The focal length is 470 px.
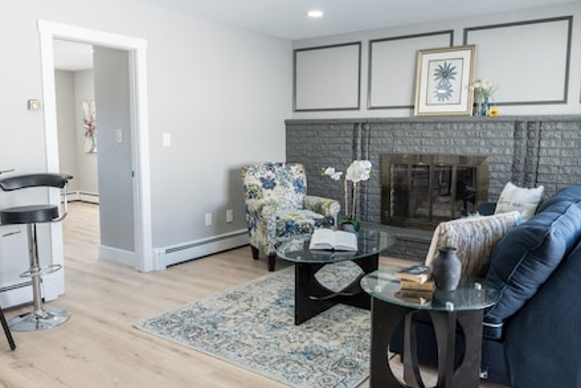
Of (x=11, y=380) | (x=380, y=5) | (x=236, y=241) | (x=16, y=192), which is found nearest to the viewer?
(x=11, y=380)

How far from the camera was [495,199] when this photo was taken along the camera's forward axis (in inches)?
168

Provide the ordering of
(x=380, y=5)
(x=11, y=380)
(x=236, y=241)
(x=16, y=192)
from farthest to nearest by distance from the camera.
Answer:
(x=236, y=241)
(x=380, y=5)
(x=16, y=192)
(x=11, y=380)

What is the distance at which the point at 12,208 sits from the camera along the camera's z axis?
2.94 meters

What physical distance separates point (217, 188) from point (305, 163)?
3.91 ft

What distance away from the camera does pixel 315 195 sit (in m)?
5.44

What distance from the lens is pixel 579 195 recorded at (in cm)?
278

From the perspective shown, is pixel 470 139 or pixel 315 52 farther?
pixel 315 52

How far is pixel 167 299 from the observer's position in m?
3.46

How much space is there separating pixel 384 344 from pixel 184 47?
332 cm

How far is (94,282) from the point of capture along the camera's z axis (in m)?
3.86

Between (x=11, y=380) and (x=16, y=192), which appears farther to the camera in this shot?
(x=16, y=192)

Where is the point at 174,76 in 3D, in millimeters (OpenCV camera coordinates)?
(-1047, -1062, 4215)

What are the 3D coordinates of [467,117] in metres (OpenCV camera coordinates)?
(1.66, -0.72, 4.31)

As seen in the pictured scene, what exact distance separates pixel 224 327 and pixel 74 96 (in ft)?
22.7

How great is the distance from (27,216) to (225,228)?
2302 mm

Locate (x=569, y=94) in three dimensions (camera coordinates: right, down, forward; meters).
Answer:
(2.37, -0.84, 3.89)

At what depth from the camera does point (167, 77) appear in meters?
4.16

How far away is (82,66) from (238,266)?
5.34 metres

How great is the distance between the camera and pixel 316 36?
522 centimetres

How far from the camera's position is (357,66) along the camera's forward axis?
16.5ft

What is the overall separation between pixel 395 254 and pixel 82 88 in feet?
21.0

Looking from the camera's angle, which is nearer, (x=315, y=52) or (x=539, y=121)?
(x=539, y=121)
